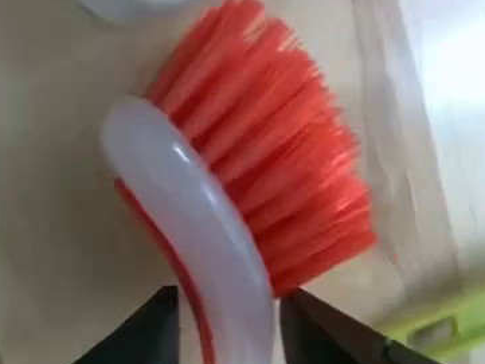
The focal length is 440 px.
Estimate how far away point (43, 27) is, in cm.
10.0
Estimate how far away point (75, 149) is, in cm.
10.5
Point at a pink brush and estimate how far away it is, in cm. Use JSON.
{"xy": [227, 251], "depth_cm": 9.0}
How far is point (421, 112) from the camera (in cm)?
13.4
